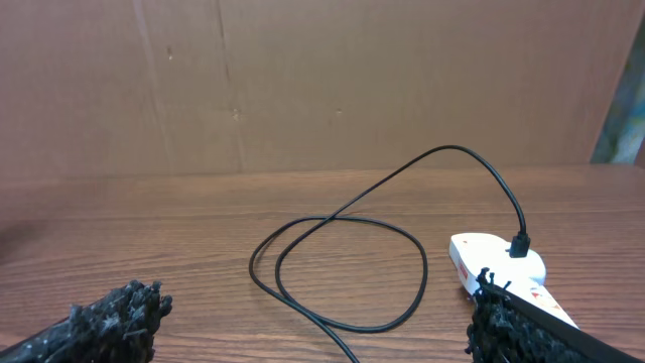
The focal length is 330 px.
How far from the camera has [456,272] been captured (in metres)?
0.366

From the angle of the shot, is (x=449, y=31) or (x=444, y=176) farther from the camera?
(x=444, y=176)

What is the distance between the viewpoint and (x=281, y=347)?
11.43 inches

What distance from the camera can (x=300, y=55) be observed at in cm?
55.7

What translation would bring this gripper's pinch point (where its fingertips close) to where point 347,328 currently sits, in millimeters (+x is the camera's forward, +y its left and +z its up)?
(209, -26, -103)

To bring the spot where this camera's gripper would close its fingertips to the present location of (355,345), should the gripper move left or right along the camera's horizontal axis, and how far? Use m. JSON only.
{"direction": "right", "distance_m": 0.032}

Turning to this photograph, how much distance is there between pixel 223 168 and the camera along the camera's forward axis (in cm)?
65.2

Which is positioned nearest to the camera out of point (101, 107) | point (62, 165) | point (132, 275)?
point (132, 275)

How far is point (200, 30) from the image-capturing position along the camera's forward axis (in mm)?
547

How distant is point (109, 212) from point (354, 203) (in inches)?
15.76

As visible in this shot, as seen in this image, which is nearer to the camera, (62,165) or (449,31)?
(449,31)

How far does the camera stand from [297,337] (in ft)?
0.978

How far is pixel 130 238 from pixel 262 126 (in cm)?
28.7

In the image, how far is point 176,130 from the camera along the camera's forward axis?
0.623m

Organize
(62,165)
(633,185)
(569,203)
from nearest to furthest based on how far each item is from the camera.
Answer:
(569,203)
(633,185)
(62,165)

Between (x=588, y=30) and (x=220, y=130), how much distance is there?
0.643 metres

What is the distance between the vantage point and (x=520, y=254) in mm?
293

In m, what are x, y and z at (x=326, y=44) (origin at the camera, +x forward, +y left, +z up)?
(0.548, -0.011, 0.226)

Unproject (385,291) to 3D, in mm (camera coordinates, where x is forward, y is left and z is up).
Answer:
(345, -70, -118)

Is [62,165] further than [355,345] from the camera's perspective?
Yes

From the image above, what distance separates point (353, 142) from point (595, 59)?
421mm

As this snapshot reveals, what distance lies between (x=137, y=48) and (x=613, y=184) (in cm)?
83.6

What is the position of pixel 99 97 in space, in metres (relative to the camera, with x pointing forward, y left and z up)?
(0.602, 0.409, 0.153)

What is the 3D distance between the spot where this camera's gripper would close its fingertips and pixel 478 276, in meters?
0.223

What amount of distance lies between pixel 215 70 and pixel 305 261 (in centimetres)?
38.0

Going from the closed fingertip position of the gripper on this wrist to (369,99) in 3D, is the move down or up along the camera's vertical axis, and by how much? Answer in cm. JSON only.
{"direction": "up", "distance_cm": 17.8}

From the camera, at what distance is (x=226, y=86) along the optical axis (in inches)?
22.98
